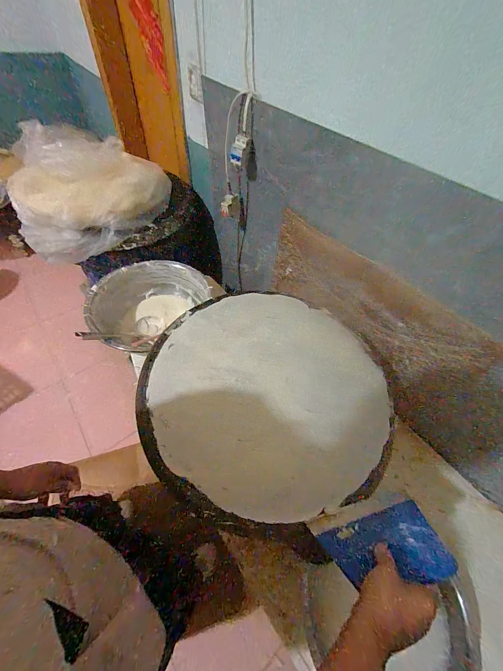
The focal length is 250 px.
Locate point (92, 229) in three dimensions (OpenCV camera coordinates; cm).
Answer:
(-57.8, -38.5, 91.5)

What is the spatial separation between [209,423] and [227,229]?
833 mm

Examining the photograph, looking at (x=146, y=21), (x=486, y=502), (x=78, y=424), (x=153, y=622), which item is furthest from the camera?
(x=78, y=424)

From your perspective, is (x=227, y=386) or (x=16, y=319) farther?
(x=16, y=319)

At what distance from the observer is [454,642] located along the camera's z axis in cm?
50.3

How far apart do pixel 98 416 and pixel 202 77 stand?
1.517 m

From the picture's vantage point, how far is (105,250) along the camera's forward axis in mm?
941

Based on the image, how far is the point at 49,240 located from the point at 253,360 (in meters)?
0.849

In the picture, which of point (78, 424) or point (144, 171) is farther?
point (78, 424)

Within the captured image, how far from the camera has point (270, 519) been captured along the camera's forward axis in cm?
41.0

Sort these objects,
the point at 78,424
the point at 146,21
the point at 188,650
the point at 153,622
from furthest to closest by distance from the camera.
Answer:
the point at 78,424 > the point at 188,650 > the point at 146,21 > the point at 153,622

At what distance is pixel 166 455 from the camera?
1.496 ft

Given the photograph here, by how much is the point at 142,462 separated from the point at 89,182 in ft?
4.023

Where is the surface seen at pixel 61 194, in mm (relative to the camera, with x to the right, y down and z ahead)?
(-709, -524, 939)

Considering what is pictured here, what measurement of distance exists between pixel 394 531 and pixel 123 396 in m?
1.438

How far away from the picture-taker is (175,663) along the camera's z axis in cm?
92.3

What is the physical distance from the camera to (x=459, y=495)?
725 millimetres

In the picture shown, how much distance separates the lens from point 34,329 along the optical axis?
185.5 cm

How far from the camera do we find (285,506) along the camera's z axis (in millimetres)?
424

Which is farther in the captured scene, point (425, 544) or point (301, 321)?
point (301, 321)

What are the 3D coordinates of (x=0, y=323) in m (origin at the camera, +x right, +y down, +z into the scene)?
(-1.774, -0.084, 1.779)

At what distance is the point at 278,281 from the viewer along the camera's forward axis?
102.9 cm

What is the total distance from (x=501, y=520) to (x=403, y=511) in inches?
21.93
